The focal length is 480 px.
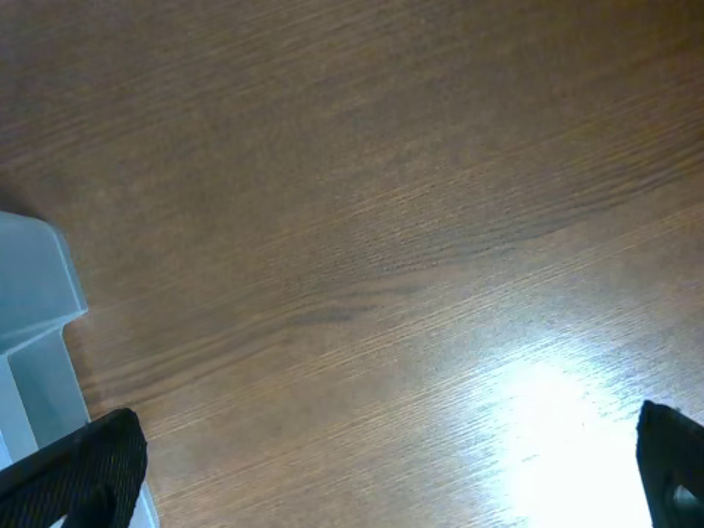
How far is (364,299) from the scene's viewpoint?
0.334 metres

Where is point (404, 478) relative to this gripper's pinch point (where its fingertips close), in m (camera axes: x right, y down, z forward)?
(0.034, 0.121, 0.248)

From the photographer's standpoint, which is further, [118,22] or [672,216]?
[672,216]

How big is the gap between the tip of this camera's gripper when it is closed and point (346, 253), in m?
0.241

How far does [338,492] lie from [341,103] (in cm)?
27.4

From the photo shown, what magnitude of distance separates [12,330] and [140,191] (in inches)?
4.79

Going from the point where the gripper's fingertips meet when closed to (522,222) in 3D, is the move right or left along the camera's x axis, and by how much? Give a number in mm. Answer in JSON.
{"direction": "right", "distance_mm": 119}

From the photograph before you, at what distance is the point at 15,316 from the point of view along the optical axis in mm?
315

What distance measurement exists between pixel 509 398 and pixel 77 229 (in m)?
0.322

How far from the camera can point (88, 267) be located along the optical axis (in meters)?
0.323

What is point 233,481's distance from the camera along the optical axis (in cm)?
33.6

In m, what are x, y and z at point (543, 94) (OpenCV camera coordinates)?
(0.137, -0.121, 0.333)

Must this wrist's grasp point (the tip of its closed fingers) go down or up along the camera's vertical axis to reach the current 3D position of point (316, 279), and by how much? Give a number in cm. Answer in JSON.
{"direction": "up", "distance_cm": 2.4}

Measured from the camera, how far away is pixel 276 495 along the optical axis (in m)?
0.338

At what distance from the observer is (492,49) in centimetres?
33.0

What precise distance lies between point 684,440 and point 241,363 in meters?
0.290

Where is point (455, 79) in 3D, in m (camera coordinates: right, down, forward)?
(0.073, -0.129, 0.330)

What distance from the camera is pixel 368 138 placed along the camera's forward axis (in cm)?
32.9

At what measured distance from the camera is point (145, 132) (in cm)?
32.1

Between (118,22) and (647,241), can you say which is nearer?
(118,22)

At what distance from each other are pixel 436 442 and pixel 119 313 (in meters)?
0.238

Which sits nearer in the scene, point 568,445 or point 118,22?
point 118,22

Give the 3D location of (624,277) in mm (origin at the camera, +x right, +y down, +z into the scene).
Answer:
(202, 10, 344)

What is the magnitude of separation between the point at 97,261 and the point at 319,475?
21.2cm

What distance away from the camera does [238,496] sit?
0.337m
